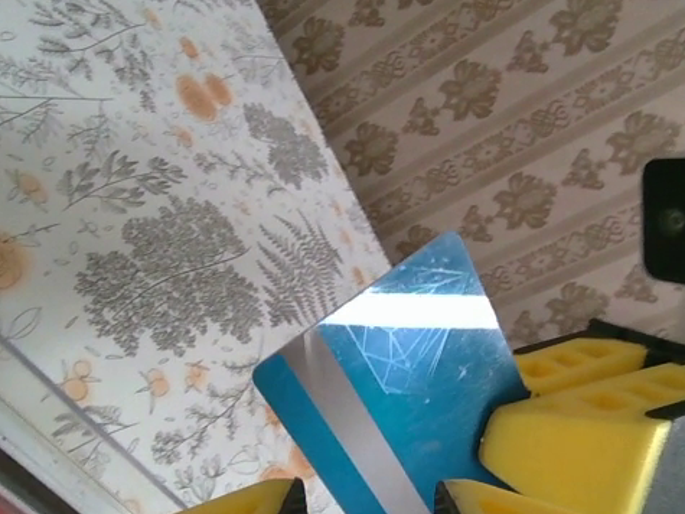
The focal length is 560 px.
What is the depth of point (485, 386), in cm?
13.4
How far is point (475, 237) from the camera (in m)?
0.675
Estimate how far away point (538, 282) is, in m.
0.661
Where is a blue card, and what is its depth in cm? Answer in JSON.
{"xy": [392, 384], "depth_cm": 12.4}
